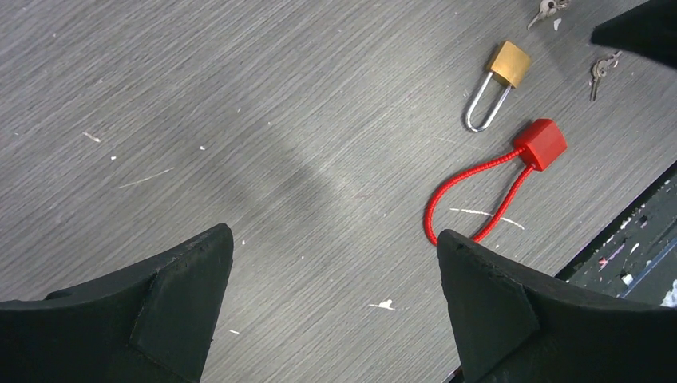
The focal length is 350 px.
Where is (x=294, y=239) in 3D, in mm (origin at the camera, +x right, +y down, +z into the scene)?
(-33, 35, 260)

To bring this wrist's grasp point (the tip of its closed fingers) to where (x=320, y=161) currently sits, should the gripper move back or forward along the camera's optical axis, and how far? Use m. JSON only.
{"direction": "forward", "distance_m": 0.108}

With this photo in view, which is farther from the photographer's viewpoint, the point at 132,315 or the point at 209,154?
the point at 209,154

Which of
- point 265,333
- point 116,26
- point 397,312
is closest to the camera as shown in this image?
point 116,26

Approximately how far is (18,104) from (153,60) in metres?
0.083

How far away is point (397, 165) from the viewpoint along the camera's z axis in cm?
27.2

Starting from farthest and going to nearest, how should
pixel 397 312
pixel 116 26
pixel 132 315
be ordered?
pixel 397 312 → pixel 116 26 → pixel 132 315

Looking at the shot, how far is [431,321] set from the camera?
11.76 inches

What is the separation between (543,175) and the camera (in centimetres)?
30.7

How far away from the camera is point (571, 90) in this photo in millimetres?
303

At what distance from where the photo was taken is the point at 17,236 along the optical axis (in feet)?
0.711

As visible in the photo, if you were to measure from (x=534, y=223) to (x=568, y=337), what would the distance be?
0.925ft

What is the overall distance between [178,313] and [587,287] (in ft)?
1.249

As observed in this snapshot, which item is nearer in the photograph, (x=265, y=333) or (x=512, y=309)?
(x=512, y=309)

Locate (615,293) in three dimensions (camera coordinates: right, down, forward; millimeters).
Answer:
(281, 101, 345)

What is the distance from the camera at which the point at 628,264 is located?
345mm

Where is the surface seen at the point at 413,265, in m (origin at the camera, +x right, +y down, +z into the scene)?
(0.062, 0.060, 0.287)

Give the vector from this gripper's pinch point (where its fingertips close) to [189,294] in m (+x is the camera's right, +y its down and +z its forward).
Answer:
(-0.043, 0.013, -0.044)

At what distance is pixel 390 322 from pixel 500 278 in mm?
216

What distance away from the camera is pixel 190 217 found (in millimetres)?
240

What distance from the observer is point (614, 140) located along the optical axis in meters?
0.322

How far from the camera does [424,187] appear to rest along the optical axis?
0.920 ft

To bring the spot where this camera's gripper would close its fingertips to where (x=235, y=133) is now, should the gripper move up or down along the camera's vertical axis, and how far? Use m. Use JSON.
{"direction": "up", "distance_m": 0.060}

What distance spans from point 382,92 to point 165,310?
217mm

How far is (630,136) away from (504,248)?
6.61 inches

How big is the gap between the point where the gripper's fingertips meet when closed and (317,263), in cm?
12.4
